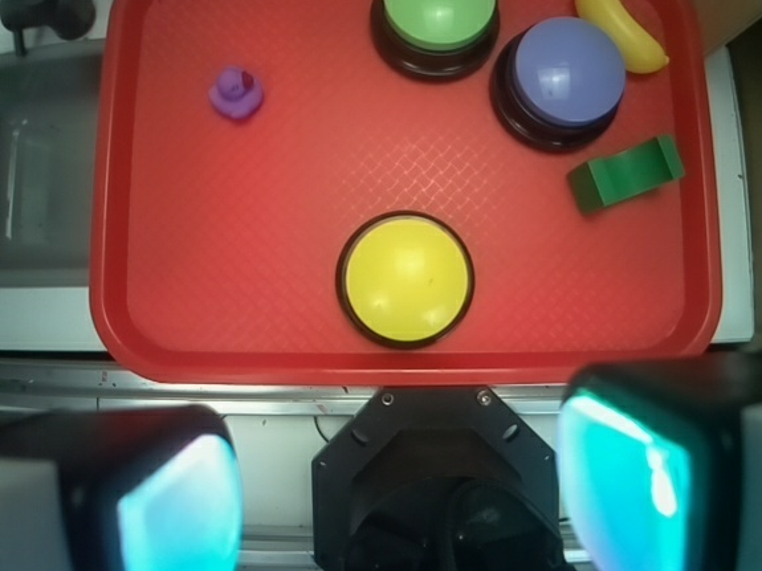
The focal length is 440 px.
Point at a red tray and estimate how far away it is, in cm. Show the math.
Position in the image: (399, 364)
Edge pixels: (96, 167), (713, 167)
Size in the image = 713 - 96 = 617 px
Actual size ~ 40.3 cm
Depth = focal length * actual size / size in the image = 440 * 40.3 / 617 = 28.7 cm
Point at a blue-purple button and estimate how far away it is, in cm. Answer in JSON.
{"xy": [566, 69], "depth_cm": 25.7}
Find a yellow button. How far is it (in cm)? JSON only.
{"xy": [404, 280], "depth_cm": 24.6}
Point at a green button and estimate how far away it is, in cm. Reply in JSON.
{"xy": [440, 0], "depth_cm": 26.0}
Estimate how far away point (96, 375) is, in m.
0.276
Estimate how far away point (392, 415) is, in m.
0.262
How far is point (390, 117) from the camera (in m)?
0.286
